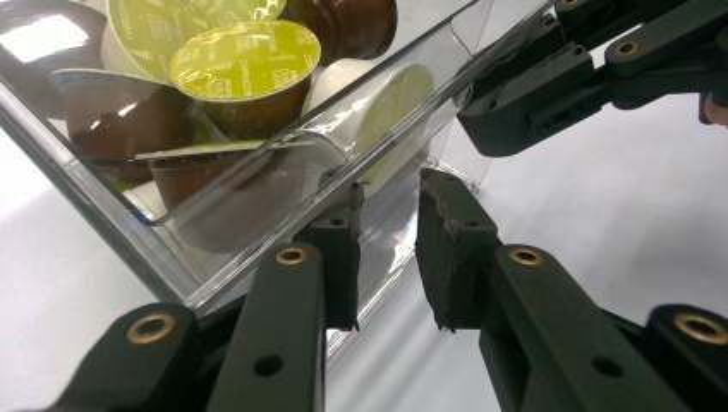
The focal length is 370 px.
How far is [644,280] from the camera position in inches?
7.27

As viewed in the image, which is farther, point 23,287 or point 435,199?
point 23,287

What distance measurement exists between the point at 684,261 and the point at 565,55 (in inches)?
6.13

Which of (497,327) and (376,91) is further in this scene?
(376,91)

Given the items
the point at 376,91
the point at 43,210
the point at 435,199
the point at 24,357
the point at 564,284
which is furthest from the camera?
the point at 43,210

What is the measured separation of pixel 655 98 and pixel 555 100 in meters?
0.026

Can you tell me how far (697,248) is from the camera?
0.197 meters

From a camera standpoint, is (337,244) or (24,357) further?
(24,357)

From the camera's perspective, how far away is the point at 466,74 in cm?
12.2

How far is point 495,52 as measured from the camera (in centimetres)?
12.4

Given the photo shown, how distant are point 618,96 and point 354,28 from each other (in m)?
0.106

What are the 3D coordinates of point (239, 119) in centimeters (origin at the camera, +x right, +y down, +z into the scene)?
(-4.1, -2.9, 12.3)

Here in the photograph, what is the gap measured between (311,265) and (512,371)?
0.039 m

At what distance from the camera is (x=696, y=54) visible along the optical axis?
0.304ft

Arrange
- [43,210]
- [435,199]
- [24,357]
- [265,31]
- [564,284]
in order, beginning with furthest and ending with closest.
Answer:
[43,210] → [24,357] → [265,31] → [435,199] → [564,284]

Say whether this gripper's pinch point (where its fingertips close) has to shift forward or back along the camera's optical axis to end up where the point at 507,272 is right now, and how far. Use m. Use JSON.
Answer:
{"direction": "back", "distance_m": 0.049}

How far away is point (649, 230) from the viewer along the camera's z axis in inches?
8.00

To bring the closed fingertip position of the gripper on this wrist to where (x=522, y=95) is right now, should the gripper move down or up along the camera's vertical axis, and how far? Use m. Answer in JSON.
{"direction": "up", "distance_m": 0.035}

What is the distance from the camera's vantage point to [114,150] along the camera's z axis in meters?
0.116

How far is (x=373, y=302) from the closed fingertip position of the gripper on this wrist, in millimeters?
76

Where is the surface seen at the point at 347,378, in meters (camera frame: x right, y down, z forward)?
(-0.007, 0.071, 0.154)

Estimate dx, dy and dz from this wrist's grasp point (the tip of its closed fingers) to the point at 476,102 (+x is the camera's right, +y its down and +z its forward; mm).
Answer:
(26, -35, 7)

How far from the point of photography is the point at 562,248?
194 millimetres

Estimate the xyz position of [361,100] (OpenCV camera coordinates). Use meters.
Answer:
(-0.001, -0.030, 0.104)

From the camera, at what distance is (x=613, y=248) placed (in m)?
0.195

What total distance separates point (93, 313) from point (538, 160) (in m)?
0.252

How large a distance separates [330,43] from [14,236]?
18.6 centimetres
